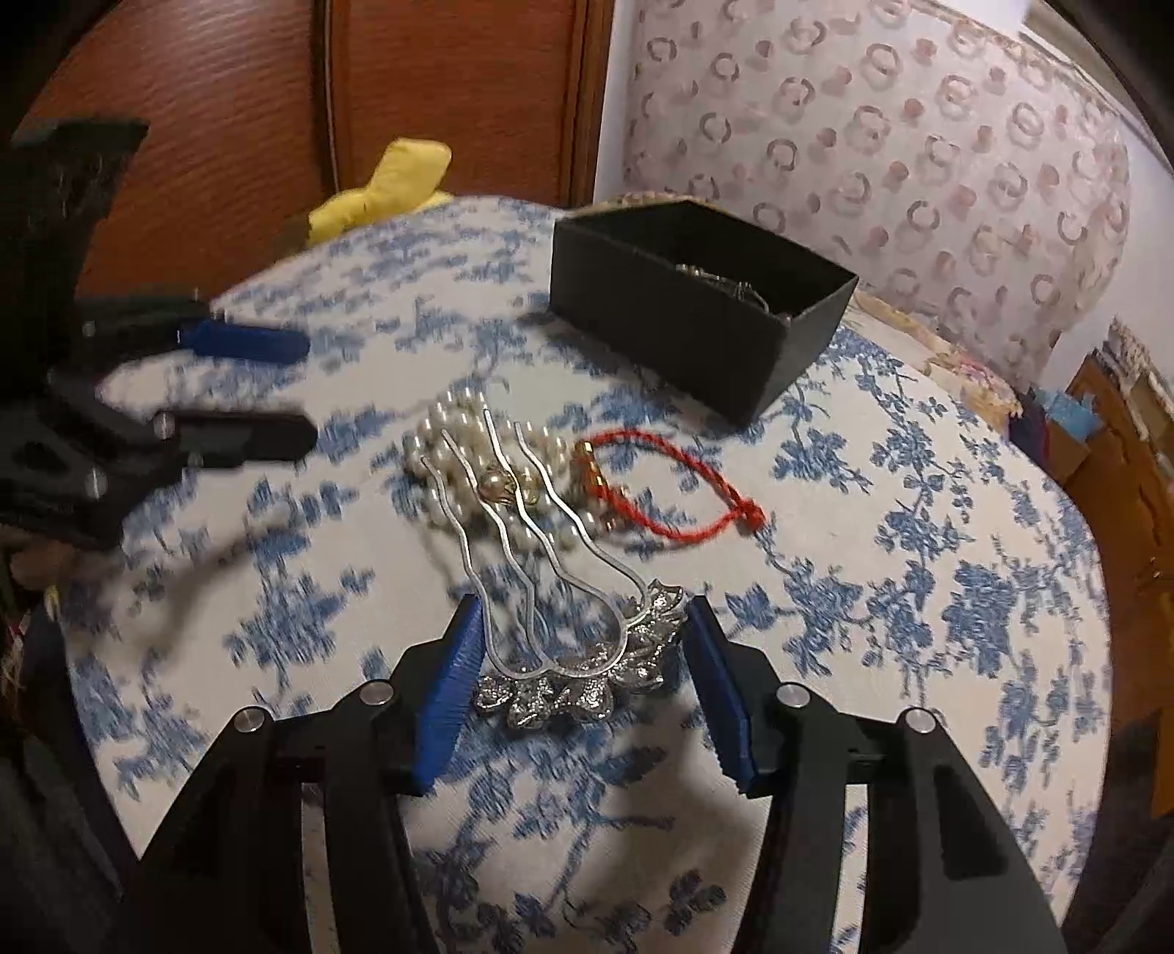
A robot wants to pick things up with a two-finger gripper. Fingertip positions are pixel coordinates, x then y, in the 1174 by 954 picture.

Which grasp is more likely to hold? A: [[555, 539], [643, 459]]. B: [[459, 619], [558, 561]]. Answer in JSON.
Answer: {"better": "A", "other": "misses"}

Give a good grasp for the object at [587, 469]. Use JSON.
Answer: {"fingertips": [[571, 527], [636, 482]]}

